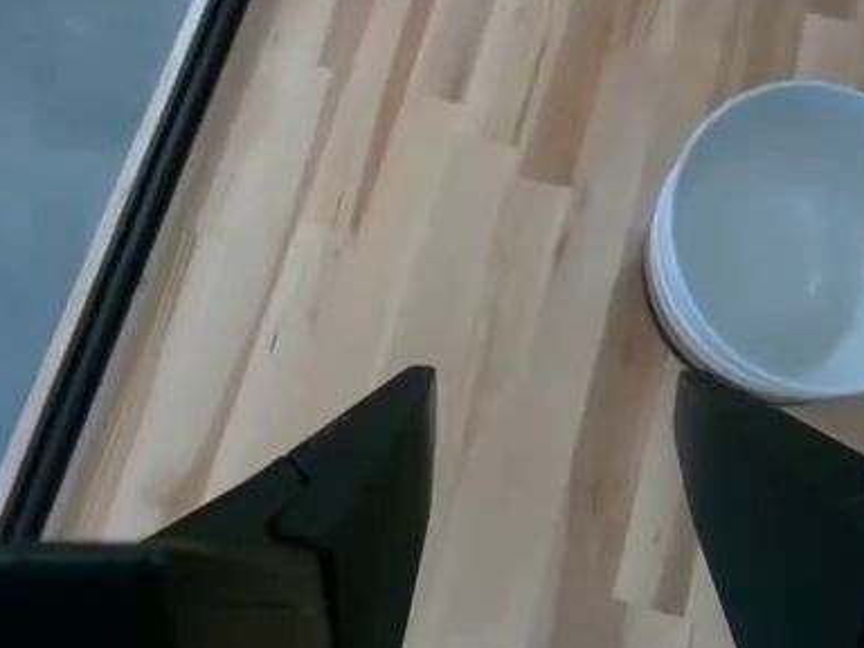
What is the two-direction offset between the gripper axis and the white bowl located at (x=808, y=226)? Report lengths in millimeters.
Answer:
164 millimeters right and 58 millimeters down.
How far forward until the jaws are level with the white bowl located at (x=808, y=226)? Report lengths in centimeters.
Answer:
30.6 centimeters.
